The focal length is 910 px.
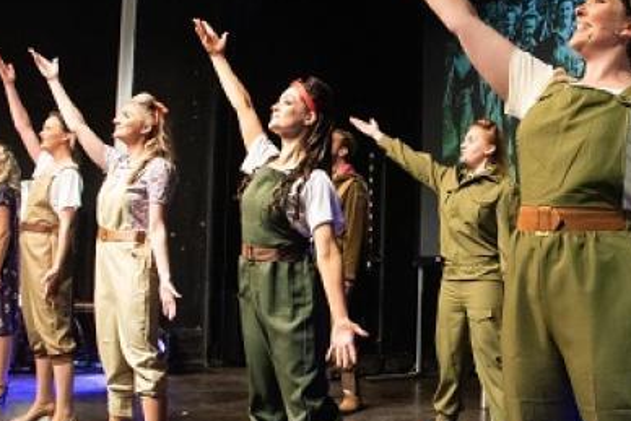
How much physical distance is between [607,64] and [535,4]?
512 cm

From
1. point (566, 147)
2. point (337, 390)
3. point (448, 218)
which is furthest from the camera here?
point (337, 390)

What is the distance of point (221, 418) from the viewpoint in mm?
5611

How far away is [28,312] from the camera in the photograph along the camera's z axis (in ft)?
16.5

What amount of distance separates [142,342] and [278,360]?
113 cm

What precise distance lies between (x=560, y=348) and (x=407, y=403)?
14.4ft

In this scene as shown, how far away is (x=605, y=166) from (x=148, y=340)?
249 centimetres

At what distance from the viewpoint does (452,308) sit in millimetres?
4651

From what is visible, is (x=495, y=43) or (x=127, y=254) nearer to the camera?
(x=495, y=43)

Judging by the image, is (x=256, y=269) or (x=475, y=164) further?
(x=475, y=164)

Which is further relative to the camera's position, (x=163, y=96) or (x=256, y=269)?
(x=163, y=96)

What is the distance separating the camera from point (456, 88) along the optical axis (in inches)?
292

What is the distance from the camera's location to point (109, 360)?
4075 mm

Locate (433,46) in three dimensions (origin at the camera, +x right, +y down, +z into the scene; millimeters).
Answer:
(999, -1383, 7757)

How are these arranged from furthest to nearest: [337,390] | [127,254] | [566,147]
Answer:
1. [337,390]
2. [127,254]
3. [566,147]

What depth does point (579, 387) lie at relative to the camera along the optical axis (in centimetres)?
185

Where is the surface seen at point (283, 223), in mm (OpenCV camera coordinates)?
(-99, 43, 2957)

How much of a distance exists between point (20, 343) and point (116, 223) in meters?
4.23

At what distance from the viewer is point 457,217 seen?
457cm

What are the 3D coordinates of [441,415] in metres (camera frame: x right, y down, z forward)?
(0.67, 1.10, 4.80)

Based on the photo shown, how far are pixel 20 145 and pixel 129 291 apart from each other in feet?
21.8

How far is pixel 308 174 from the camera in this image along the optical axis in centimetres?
294

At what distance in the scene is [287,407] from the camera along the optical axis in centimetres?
290
